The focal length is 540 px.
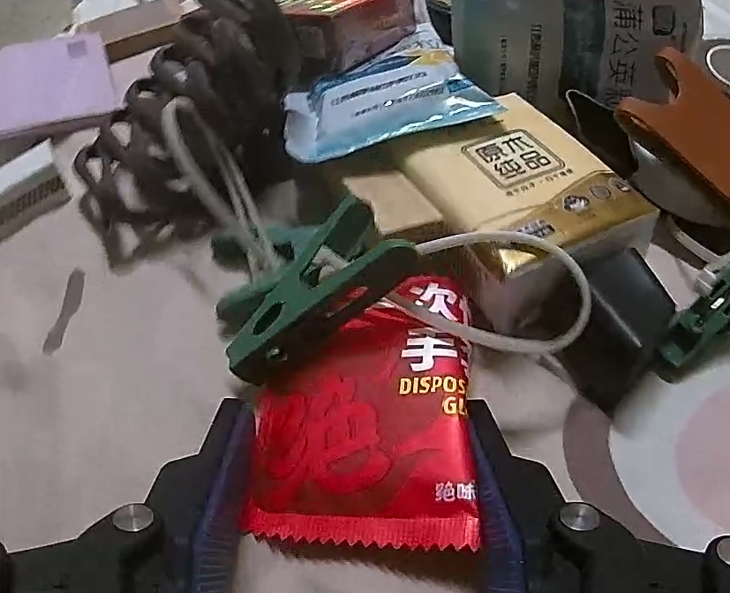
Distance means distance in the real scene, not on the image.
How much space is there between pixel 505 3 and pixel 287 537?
0.556ft

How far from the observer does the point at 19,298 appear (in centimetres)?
15.9

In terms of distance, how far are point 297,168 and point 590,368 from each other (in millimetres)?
116

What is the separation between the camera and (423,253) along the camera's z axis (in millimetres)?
129

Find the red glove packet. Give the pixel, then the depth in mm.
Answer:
(362, 446), 107 mm

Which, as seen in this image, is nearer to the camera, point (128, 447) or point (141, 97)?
point (128, 447)

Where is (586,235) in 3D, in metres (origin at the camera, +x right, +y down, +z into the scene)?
(0.054, -0.015, 0.124)

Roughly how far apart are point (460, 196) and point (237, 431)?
0.079 metres

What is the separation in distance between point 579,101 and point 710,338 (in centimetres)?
8.8

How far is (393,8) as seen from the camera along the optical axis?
0.193m

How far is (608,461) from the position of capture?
0.111 metres

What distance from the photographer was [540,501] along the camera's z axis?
84 millimetres

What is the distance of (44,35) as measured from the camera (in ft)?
0.993

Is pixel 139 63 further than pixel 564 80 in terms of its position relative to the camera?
Yes

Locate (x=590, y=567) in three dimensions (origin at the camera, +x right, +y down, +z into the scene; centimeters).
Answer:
(3.3, 3.9, 6.7)

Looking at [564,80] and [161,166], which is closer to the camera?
[161,166]

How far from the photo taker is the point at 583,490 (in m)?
0.107

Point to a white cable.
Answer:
(528,288)

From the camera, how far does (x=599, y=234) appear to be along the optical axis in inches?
4.92

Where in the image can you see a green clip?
(307,288)
